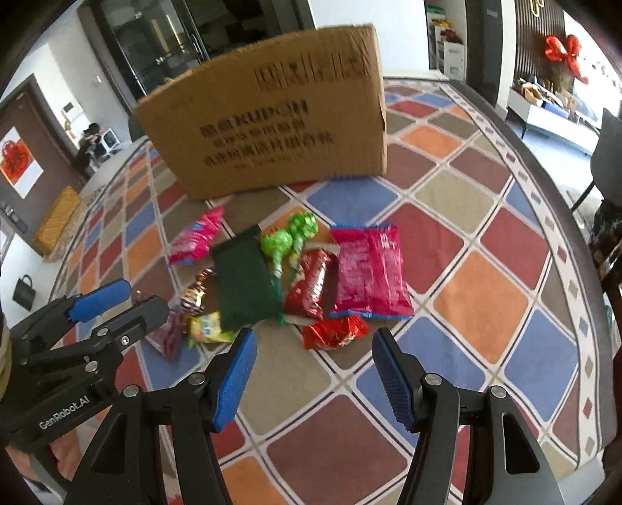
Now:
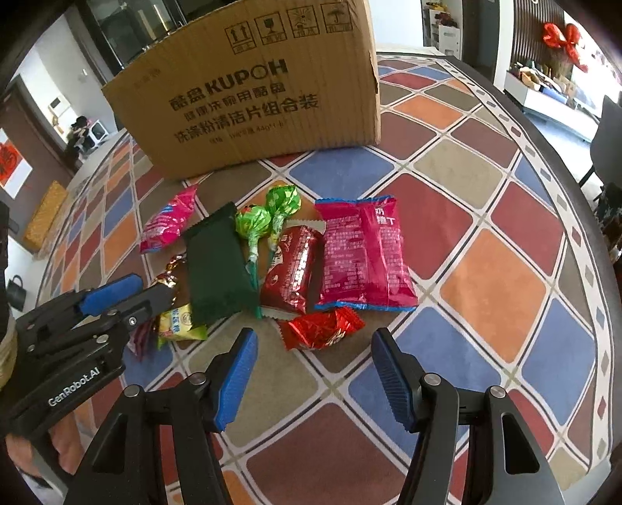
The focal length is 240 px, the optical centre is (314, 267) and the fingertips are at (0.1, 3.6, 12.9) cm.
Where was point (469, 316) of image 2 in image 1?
[458, 324]
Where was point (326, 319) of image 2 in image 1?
[340, 325]
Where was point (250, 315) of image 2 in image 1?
[274, 321]
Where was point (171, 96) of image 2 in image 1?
[202, 124]
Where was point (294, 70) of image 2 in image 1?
[313, 110]
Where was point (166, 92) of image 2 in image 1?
[197, 120]
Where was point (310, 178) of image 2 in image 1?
[324, 205]
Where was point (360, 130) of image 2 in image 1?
[368, 163]
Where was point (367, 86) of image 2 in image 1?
[376, 126]
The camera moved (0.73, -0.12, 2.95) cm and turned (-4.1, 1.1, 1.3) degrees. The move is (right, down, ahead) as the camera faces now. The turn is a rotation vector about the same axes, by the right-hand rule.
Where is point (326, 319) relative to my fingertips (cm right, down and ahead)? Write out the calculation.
Match in image 1: (340, 325)
Lens distortion: small
Without the rotation = (340, 325) rotated by (4.1, -1.1, -1.3) degrees = (336, 306)
Parallax in y = 306 − 319 = -13 px
Pixels from centre = 306 − 267 = 39 px
Depth = (focal length × move down − pixels from centre × move ahead) / parallax = (240 × (-0.12) − 39 × 2.95) / (-13) = (-28.8 − 115.05) / (-13) = -143.85 / (-13) = 11.1 cm
Right of the camera = (x − centre x) × depth / focal length = (326 − 314) × 11.1 / 240 = 0.6 cm
Down from the camera = (y − centre y) × depth / focal length = (319 − 267) × 11.1 / 240 = 2.4 cm
From the fingertips = (right, down, depth) − fingertips = (0.6, 2.4, 11.1) − (0.1, 3.6, 12.9) = (0.5, -1.2, -1.8) cm
If I closed now, would that point be between the fingertips? maybe
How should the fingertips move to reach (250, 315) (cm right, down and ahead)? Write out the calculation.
Match in image 1: (274, 321)
Lens distortion: small
Without the rotation = (274, 321) rotated by (4.1, -1.1, -1.3) degrees = (271, 304)
Parallax in x = 271 − 250 = 21 px
Pixels from centre = 271 − 314 = -43 px
Depth = (focal length × move right − pixels from centre × move ahead) / parallax = (240 × 0.73 − (-43) × 2.95) / 21 = (175.2 − (-126.85)) / 21 = 302.05 / 21 = 14.4 cm
Right of the camera ≈ -4.0 cm
Down from the camera ≈ 3.0 cm
From the fingertips = (right, down, depth) − fingertips = (-4.0, 3.0, 14.4) − (0.1, 3.6, 12.9) = (-4.1, -0.6, 1.5) cm
If I closed now, would that point be between the fingertips? no
